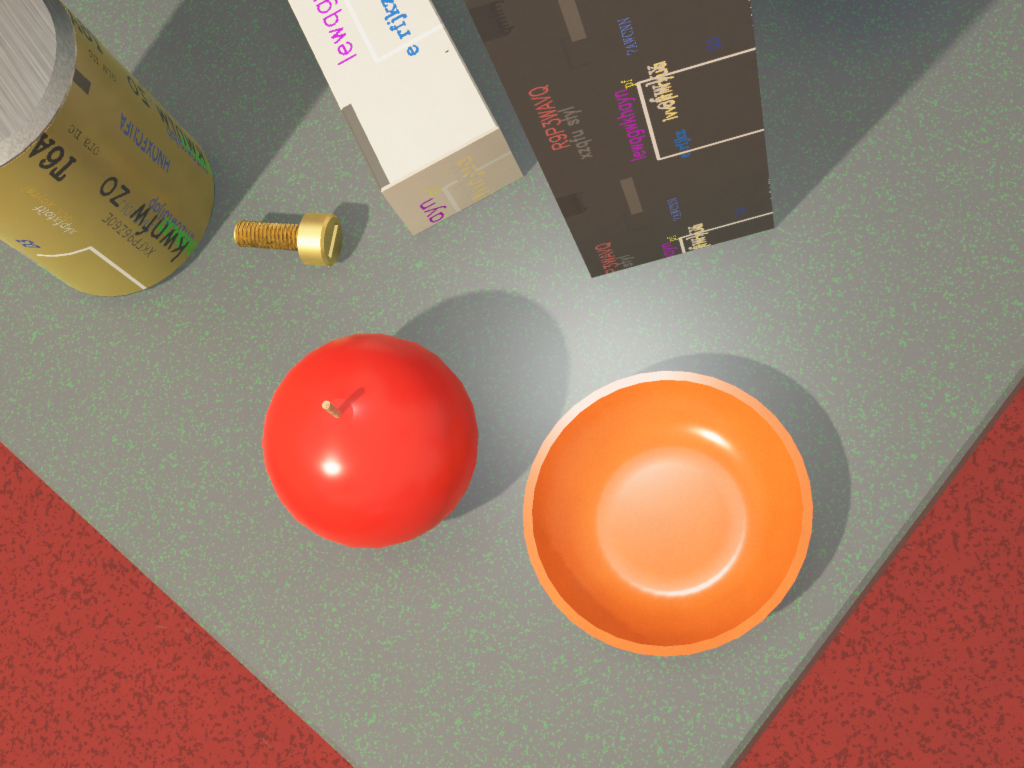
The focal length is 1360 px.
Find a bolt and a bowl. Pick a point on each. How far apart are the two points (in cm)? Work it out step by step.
Bolt: at (302, 238), depth: about 48.4 cm
Bowl: at (667, 513), depth: about 44.1 cm
Difference across the image: about 15.7 cm
Depth difference = 48.4 - 44.1 = 4.3 cm
Total distance = sqrt(difference across the image^2 + depth difference^2) = sqrt(15.7^2 + 4.3^2) = 16.3 cm
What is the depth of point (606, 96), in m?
0.362
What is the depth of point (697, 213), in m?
0.441
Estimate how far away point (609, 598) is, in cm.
43.4
